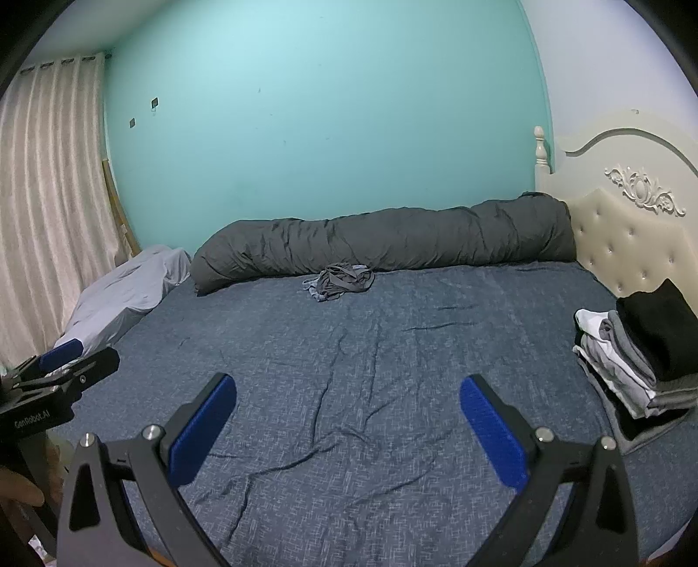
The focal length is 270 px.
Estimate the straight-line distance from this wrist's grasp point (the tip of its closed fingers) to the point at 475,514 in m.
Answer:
0.39

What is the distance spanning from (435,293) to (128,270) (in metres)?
1.68

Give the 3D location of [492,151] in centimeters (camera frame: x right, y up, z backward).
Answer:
(68.3, 71.3, -100.5)

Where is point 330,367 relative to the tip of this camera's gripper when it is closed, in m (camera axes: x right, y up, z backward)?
(-0.047, -0.128, -0.526)

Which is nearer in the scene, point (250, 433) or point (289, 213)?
point (250, 433)

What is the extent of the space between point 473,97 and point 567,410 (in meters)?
1.28

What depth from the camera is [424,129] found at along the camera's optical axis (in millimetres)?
1024

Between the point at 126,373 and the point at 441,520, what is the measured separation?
3.289 ft

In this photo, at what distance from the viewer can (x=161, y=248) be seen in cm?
142.2

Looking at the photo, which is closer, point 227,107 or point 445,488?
point 445,488

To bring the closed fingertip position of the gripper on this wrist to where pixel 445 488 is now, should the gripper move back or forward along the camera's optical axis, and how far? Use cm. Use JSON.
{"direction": "forward", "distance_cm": 22.1}

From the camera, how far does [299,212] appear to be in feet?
4.33

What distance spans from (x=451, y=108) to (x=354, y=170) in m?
0.57

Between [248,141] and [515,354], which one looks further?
[248,141]

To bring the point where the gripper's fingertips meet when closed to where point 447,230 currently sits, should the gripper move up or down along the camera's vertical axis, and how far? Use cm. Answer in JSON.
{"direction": "up", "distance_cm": 31.2}

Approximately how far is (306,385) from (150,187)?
1.72 metres

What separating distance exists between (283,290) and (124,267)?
1.20m

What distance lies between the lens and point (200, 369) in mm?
687

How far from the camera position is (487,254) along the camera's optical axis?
91.6 centimetres

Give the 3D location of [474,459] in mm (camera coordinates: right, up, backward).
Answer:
(224, -284, -381)

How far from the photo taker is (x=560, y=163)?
79.5cm

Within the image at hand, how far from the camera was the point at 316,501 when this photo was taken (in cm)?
36.7

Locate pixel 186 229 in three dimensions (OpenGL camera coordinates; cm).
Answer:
(-103.5, 45.7, -144.4)

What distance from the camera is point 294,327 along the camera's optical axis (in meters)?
0.82

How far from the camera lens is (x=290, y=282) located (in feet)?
3.50

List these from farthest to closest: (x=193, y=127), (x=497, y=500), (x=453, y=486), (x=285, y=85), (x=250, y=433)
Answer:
(x=193, y=127)
(x=285, y=85)
(x=250, y=433)
(x=453, y=486)
(x=497, y=500)

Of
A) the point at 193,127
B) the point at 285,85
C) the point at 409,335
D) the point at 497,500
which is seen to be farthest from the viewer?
the point at 193,127
